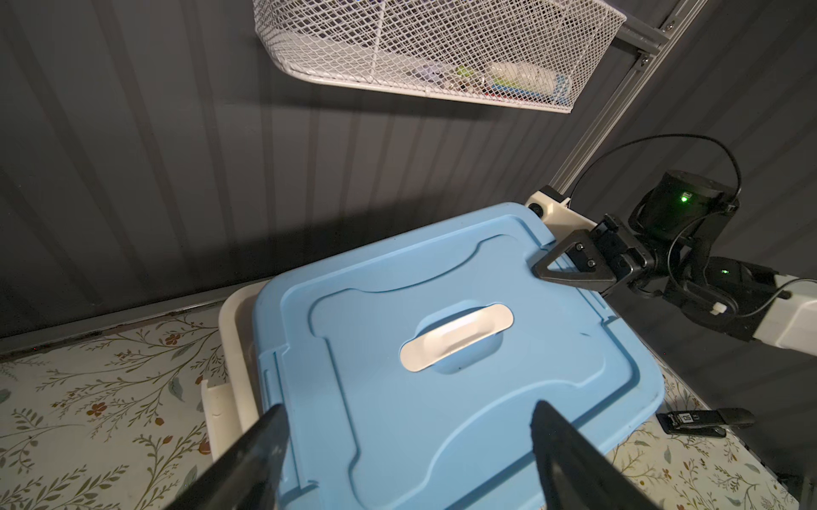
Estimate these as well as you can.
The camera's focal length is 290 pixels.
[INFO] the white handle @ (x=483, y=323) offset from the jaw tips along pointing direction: 150 mm
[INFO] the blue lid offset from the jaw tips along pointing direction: 70 mm
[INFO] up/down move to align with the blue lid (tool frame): 121 mm down
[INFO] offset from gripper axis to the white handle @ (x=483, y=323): 72 mm right, 86 mm down
